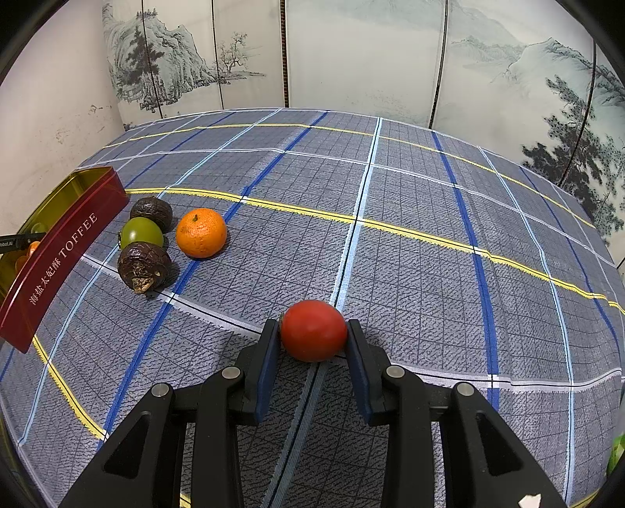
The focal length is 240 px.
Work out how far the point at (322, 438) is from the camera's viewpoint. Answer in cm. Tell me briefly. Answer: Roughly 9.2 cm.
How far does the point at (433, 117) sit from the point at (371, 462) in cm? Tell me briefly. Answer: Approximately 83.4 cm.
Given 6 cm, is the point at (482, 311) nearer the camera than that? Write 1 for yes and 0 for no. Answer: 0
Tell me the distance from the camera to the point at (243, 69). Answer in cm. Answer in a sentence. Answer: The depth is 71.6 cm.
